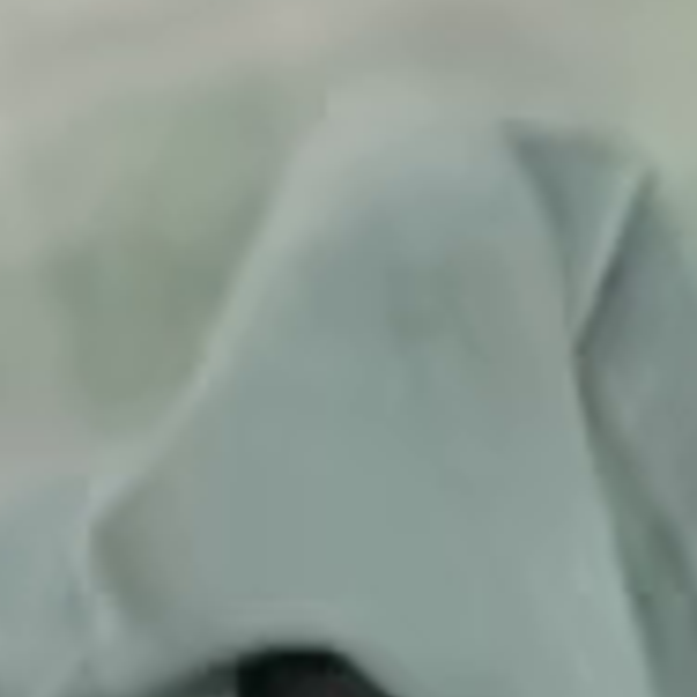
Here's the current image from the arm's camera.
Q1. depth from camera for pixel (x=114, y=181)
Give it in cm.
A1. Depth: 22.3 centimetres.

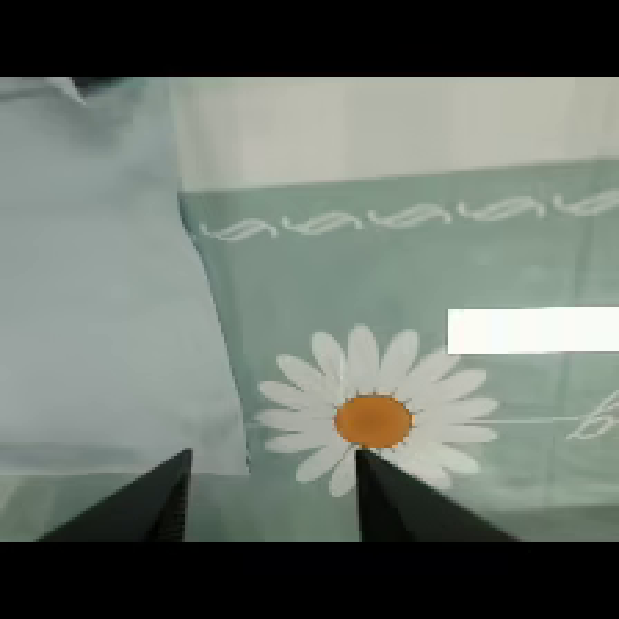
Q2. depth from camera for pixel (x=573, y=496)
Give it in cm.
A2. Depth: 34.9 centimetres.

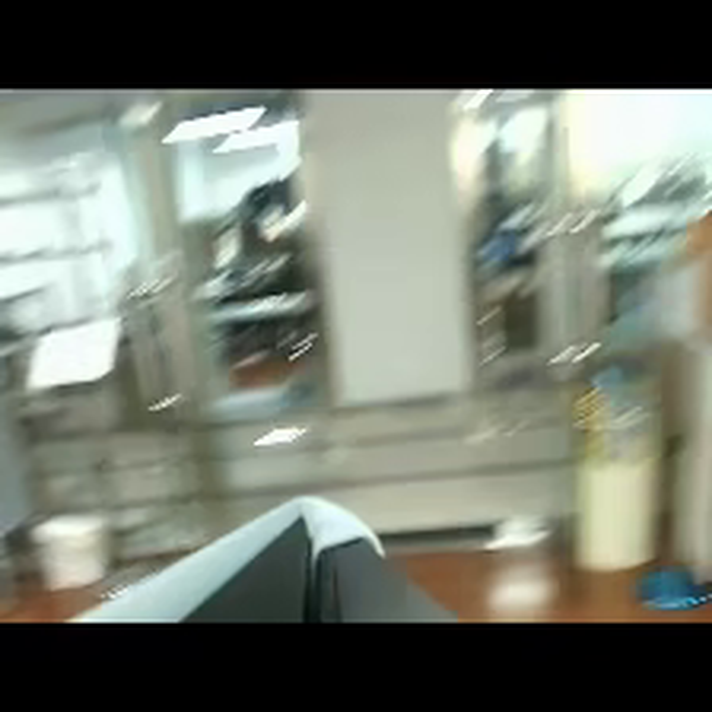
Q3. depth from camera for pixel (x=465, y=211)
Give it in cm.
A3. Depth: 327.4 centimetres.

